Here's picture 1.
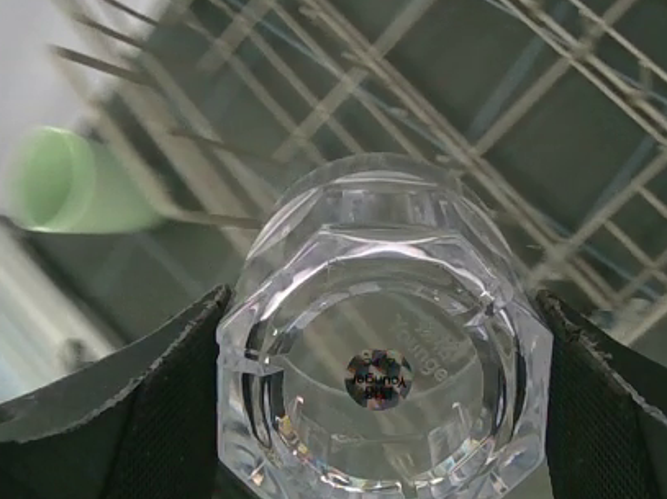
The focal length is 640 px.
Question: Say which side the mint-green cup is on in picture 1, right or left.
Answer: left

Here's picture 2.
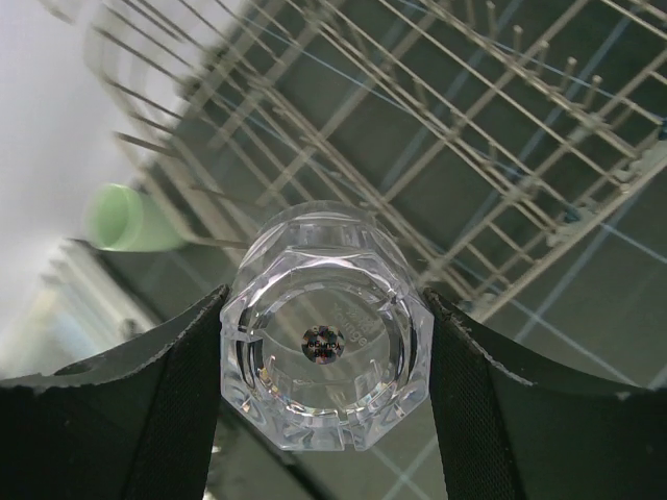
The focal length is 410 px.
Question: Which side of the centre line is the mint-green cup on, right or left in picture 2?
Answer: left

